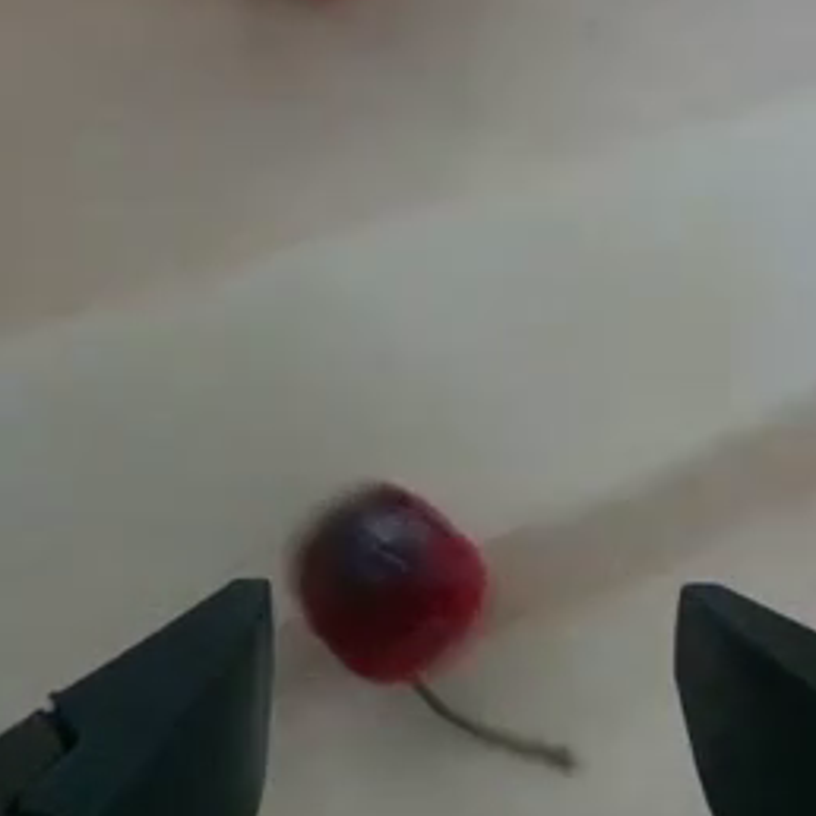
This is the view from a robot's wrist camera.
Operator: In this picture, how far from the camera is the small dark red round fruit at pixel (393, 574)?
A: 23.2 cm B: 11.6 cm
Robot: B
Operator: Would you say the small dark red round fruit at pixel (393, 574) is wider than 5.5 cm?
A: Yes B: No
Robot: B
